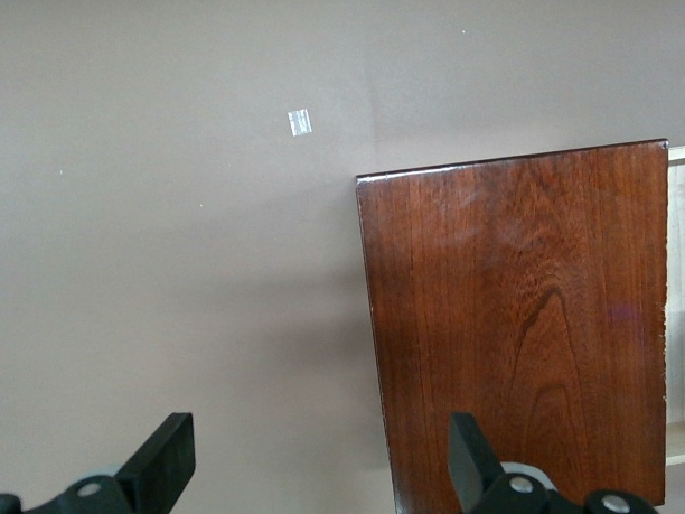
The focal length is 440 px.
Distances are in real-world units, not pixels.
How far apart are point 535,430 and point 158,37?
1.967 feet

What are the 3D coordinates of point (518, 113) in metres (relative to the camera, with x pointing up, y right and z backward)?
(0.180, 0.222, -0.540)

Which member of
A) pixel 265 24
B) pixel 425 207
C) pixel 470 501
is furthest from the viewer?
pixel 265 24

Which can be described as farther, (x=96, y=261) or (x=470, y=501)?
(x=96, y=261)

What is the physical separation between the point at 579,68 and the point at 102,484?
0.622 metres

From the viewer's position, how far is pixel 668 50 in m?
0.525

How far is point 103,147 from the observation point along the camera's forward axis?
1.809 feet

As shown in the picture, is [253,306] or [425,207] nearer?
[425,207]

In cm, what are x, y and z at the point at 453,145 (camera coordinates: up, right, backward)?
(14.2, 14.1, -54.8)

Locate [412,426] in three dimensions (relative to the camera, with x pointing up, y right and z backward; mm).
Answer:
(-152, 63, -387)

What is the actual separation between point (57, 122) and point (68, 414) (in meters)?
0.401

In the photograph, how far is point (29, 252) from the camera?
0.576 m

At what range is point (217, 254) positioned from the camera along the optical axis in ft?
1.887

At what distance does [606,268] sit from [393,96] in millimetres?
316

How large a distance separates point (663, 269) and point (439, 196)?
0.205 metres

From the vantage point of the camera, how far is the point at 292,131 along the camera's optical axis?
1.792 feet

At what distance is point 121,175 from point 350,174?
294 mm

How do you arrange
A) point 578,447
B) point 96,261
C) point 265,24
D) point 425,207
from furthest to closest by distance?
1. point 96,261
2. point 265,24
3. point 578,447
4. point 425,207

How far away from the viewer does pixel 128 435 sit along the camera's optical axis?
622mm

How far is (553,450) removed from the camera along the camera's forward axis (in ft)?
1.289

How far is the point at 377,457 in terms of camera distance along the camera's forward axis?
62.6cm

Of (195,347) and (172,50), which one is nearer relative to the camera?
(172,50)

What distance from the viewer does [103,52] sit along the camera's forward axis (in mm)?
531
